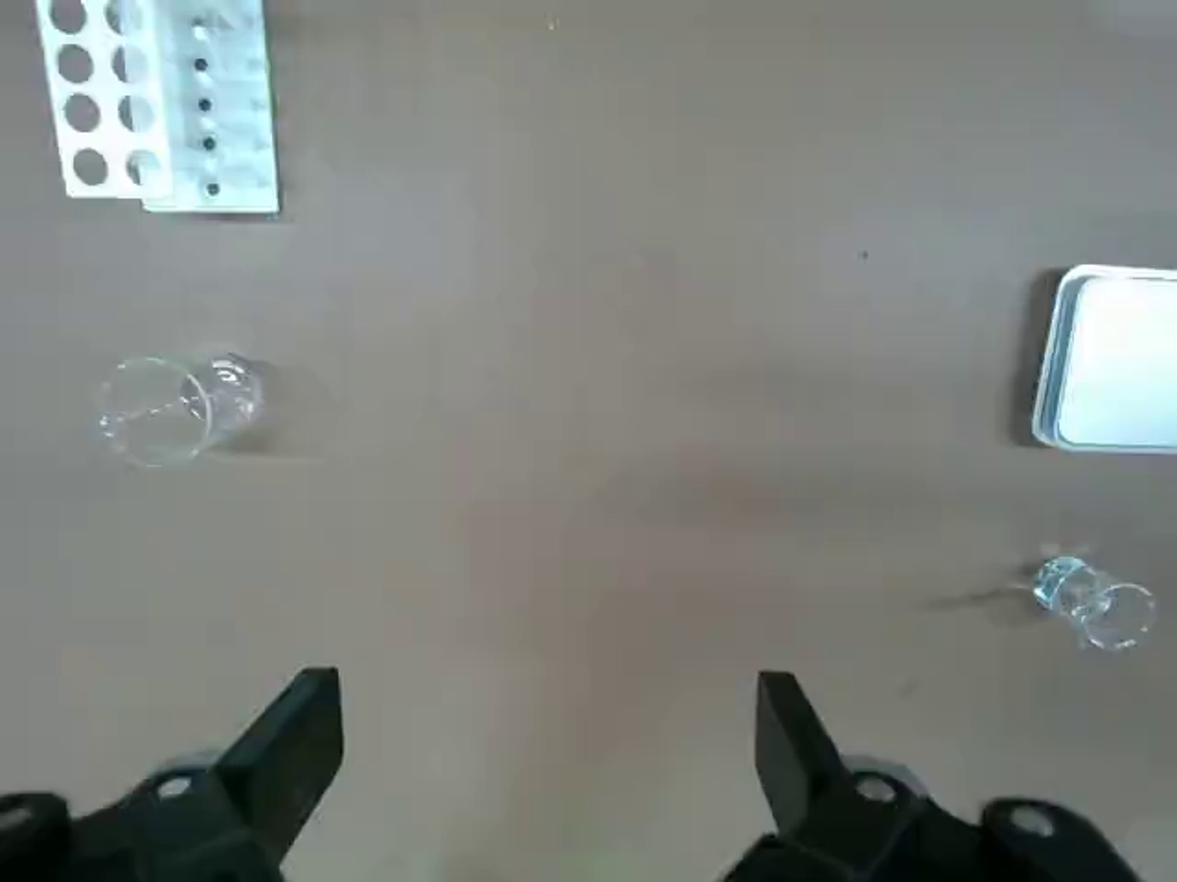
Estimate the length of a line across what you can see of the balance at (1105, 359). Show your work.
True size ≈ 14.9 cm
Edge pixels: (1103, 450), (1109, 266)
Size in pixels = √((1109 − 1103)² + (450 − 266)²) = 184 px
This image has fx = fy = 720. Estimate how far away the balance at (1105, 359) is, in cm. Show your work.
Depth = focal length × true size ÷ size in pixels = 720 × 14.9 ÷ 184 = 58.3 cm
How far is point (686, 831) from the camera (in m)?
0.690
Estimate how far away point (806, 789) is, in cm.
10.5
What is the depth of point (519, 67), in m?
0.543
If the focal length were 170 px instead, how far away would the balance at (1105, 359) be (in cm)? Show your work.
Depth = focal length × true size ÷ size in pixels = 170 × 14.9 ÷ 184 = 13.8 cm
